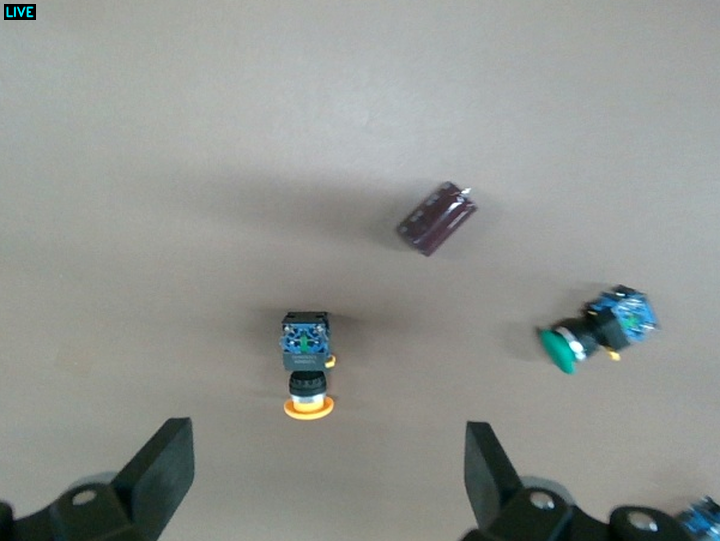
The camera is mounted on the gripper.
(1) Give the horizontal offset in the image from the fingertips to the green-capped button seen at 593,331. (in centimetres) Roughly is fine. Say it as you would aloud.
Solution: nineteen centimetres to the right
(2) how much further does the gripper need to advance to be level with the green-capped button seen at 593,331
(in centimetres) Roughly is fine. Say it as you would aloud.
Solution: eighteen centimetres
